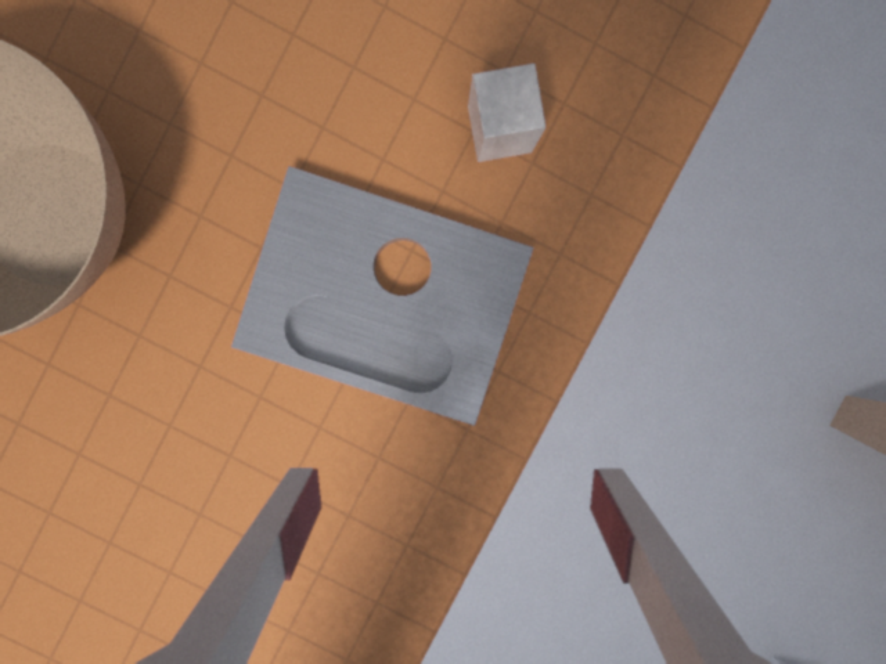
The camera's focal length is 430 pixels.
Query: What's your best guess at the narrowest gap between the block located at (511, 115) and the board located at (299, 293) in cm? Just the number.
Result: 4.9
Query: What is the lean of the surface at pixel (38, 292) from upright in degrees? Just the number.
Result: 40
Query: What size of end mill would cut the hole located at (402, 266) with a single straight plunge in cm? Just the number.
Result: 4.1
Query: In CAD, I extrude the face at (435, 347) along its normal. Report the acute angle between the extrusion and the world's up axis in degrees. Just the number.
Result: 0
